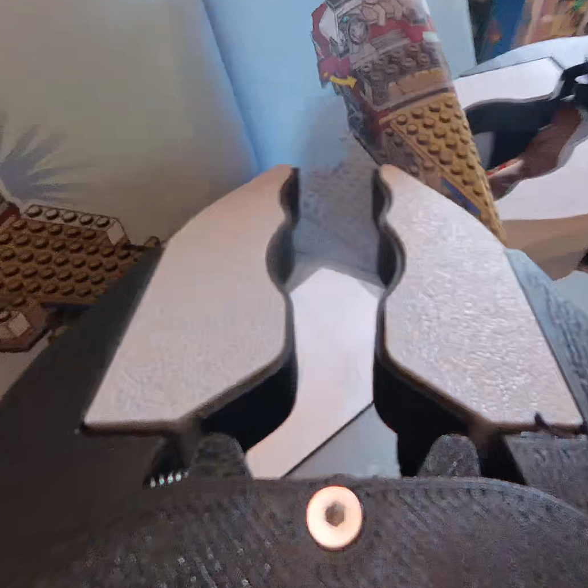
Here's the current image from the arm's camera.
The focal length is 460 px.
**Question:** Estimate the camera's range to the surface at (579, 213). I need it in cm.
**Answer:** ~13.4 centimetres

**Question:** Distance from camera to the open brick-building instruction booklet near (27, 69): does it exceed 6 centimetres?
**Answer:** yep

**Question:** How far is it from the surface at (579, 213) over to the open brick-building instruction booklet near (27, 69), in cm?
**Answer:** ~16.3 centimetres

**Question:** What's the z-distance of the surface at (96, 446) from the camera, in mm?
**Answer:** ~68 millimetres

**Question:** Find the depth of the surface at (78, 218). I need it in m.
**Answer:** ~0.140 metres

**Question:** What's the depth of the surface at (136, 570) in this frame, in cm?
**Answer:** ~5.4 centimetres

